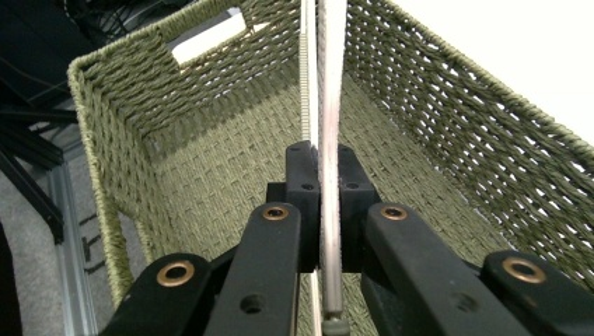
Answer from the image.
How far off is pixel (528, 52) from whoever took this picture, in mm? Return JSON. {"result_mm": 342}
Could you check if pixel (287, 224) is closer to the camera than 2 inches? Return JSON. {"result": false}
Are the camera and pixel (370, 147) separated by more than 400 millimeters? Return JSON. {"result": false}
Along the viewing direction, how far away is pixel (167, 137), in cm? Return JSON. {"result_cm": 35}
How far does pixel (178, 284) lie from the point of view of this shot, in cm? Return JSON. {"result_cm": 6}
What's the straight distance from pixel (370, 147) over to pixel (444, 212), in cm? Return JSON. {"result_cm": 9}
